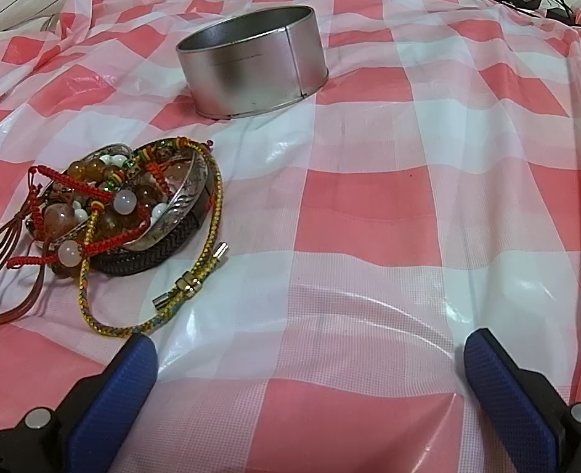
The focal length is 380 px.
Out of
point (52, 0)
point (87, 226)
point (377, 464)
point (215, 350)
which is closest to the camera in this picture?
point (377, 464)

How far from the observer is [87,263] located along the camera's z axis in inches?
5.35

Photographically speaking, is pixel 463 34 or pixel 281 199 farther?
pixel 463 34

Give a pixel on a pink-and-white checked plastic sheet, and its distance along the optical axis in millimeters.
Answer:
[370, 220], 150 millimeters

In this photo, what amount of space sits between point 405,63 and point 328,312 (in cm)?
19.9

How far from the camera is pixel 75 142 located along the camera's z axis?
0.21m

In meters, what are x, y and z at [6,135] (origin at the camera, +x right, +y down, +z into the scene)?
(-0.201, -0.069, 0.205)

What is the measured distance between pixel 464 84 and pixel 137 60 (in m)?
0.27

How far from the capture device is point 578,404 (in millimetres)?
61

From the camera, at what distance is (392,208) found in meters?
0.15

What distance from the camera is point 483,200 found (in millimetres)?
148

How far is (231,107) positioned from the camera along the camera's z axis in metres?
0.22

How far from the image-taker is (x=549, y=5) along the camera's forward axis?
470mm

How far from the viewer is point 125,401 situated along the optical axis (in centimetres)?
8.9

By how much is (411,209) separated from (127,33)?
0.32m

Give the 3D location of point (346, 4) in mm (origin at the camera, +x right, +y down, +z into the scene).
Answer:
(62, -268, 377)

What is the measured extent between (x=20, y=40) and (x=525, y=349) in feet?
2.10
